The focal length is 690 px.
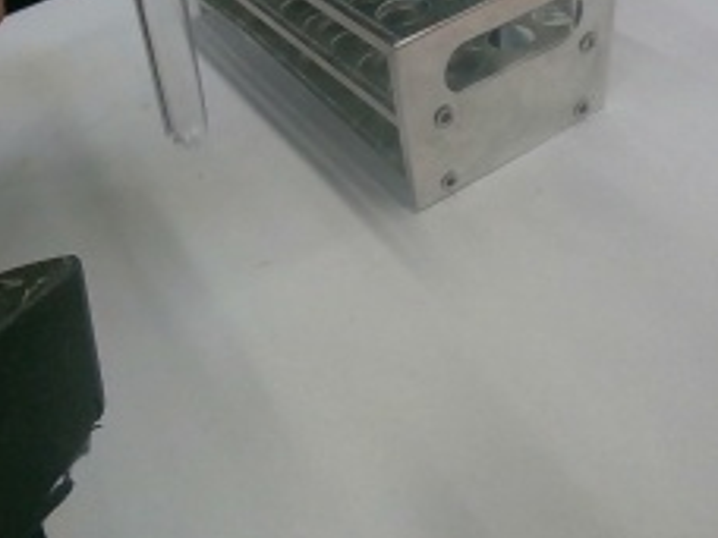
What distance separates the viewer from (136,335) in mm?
260

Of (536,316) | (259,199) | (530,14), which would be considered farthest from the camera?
(259,199)

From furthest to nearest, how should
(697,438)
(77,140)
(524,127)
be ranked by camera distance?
(77,140) → (524,127) → (697,438)

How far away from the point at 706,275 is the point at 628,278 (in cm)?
2.6

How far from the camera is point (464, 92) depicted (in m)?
0.249

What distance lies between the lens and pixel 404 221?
27.4cm

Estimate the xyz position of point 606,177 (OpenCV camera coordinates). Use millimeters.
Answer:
(99, -36, 269)

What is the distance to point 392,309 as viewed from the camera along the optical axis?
24.4 cm

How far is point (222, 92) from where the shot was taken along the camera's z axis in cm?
36.3

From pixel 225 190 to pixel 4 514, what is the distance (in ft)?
0.823

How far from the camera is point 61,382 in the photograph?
0.239 ft

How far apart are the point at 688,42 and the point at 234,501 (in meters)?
0.286

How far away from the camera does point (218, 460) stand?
216 mm

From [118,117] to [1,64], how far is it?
124 mm

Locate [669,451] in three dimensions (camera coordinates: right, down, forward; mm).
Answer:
(89, 52, 190)

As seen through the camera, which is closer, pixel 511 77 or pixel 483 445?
pixel 483 445

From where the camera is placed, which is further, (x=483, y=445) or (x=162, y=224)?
(x=162, y=224)

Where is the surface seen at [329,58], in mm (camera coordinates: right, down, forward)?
(-12, -86, 282)

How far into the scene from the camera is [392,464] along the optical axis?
0.204 m

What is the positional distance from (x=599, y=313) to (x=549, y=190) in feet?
0.209

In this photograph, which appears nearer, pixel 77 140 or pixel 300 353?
pixel 300 353

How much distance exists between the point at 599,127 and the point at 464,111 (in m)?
0.072

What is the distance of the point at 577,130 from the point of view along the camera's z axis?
29.2 centimetres
